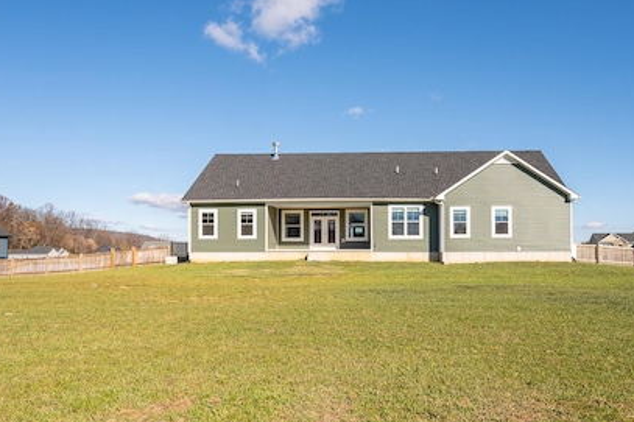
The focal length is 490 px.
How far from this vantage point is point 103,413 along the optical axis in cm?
464

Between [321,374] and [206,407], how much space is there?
4.61 ft

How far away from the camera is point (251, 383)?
532 centimetres

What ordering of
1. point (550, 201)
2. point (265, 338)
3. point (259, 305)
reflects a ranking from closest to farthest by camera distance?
point (265, 338), point (259, 305), point (550, 201)

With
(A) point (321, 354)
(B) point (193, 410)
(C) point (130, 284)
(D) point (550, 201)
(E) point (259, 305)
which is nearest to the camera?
(B) point (193, 410)

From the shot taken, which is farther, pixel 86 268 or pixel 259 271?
pixel 86 268

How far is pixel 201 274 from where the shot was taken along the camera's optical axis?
70.5 feet

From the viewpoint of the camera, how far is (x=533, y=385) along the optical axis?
15.9 feet

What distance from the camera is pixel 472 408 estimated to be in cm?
427

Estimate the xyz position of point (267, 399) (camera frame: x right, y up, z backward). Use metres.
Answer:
(-0.47, -1.84, -4.77)

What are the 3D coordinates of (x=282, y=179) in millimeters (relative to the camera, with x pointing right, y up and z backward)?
(-1861, 1745, -29230)

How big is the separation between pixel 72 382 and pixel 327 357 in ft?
9.47

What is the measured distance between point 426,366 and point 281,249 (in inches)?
899

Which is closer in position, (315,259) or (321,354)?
(321,354)

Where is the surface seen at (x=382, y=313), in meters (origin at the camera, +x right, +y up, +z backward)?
(1.36, -2.11, -9.83)

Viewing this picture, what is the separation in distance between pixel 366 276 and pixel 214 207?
40.2 feet

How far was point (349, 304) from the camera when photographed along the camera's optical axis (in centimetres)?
1140

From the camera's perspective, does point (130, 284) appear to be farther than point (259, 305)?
Yes

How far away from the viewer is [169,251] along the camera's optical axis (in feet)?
109

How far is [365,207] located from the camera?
27547 mm

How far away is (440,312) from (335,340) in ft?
11.2

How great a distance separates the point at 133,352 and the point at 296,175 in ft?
75.1

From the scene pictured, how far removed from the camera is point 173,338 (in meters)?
8.01
